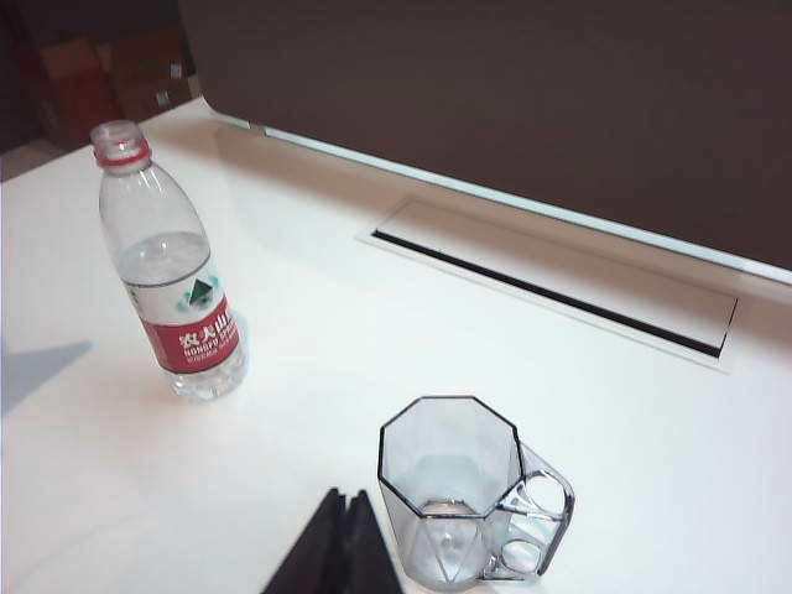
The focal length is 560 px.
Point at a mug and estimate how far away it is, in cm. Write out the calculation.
Position in the image: (510, 516)
Edges: (385, 503), (557, 473)
Size in the image = √((557 - 385)² + (503 - 473)²) = 175 px
Actual size ≈ 9.3 cm
Distance from the camera = focal length · actual size / size in the image = 560 · 9.3 / 175 = 29.8 cm
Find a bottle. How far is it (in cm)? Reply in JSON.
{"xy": [155, 235], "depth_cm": 37.1}
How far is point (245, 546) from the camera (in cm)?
37.2
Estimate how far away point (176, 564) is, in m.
0.364
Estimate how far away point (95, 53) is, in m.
2.495
